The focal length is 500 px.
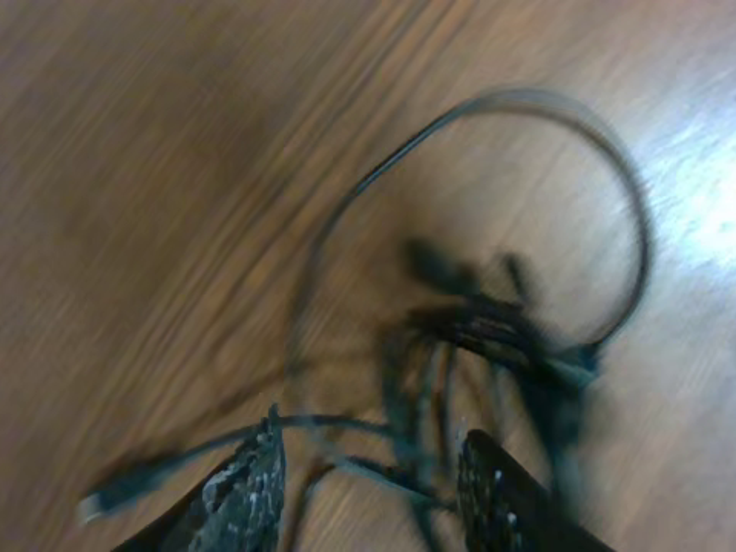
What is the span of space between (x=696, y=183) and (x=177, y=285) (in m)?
0.231

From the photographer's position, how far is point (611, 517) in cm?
19.7

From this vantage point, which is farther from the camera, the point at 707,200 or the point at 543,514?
the point at 707,200

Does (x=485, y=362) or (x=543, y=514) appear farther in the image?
(x=485, y=362)

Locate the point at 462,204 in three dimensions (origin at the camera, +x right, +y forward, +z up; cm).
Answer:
(4.1, 21.4, 3.1)

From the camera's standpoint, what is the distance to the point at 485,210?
0.213 m

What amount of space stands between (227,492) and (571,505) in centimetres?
17.7

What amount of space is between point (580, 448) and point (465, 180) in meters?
0.122

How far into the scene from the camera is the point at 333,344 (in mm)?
205

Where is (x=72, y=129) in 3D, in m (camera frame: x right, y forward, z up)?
(-0.126, 0.215, 0.063)

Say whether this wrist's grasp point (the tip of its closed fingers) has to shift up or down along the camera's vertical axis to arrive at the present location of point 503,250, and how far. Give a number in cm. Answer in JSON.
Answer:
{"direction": "up", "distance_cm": 4.5}

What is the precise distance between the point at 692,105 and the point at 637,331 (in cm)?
10.9

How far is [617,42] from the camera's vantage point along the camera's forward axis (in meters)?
0.226

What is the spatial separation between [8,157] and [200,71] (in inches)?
3.47

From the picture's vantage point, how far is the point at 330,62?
22.1 centimetres

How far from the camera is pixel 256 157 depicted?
0.215 m

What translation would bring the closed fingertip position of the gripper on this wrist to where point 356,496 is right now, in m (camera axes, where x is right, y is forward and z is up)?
(-0.006, 0.102, -0.053)

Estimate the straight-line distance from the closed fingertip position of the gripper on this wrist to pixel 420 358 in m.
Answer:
0.111

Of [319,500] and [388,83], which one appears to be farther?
[388,83]

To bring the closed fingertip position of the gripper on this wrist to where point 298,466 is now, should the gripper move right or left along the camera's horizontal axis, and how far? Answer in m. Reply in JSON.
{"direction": "left", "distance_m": 0.029}

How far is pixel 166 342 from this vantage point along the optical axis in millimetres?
204

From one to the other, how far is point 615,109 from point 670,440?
0.479ft

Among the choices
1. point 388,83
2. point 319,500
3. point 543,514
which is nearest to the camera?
point 543,514

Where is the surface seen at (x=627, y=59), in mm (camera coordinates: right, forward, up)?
(120, 225, 100)

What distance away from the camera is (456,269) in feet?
0.688

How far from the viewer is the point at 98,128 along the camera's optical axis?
216 mm

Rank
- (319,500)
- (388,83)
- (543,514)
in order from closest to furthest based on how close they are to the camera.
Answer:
(543,514) < (319,500) < (388,83)
